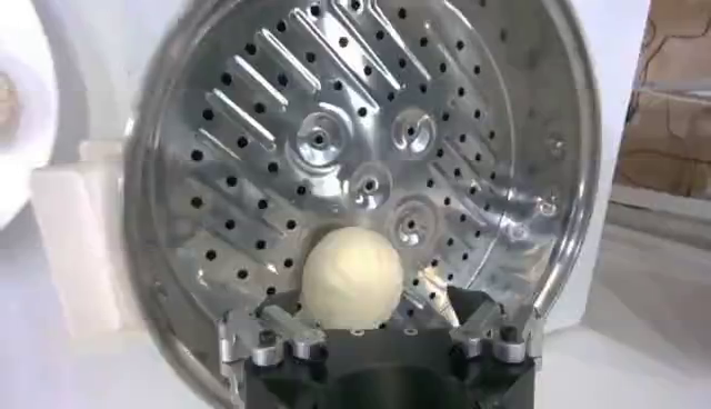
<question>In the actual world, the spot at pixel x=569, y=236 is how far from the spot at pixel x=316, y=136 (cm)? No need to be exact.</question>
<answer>20</answer>
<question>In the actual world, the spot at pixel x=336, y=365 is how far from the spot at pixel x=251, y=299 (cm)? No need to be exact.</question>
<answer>16</answer>
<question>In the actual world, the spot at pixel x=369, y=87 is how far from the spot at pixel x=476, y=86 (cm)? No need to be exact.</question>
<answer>9</answer>
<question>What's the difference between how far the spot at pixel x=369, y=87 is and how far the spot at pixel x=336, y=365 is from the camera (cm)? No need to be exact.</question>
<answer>13</answer>
